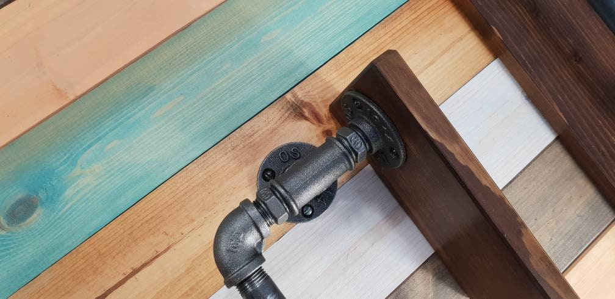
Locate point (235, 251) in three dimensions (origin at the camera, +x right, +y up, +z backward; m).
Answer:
(-0.08, -0.12, -0.59)

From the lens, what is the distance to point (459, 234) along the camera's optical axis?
638 millimetres

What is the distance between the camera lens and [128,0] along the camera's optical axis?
2.38ft

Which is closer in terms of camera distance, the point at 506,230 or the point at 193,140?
the point at 506,230

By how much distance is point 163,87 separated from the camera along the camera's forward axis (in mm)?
730

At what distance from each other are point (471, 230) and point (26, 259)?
574 mm

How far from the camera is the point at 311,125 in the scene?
735 mm

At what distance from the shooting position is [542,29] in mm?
769

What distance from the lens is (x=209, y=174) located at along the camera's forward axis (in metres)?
0.71

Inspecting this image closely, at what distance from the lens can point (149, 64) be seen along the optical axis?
73cm

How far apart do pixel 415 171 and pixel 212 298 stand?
32 centimetres

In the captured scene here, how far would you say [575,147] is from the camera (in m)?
0.76

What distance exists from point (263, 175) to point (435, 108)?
26 cm

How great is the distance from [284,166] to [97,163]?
0.26 metres

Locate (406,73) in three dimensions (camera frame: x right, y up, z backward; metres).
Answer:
(0.11, 0.09, -0.57)

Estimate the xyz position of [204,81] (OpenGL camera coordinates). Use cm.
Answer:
(-15, 10, -74)

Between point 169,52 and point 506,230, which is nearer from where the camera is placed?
point 506,230

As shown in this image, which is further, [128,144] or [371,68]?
[128,144]

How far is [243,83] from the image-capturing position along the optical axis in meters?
0.74

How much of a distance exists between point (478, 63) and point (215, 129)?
0.41 m

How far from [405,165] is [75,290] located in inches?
18.2
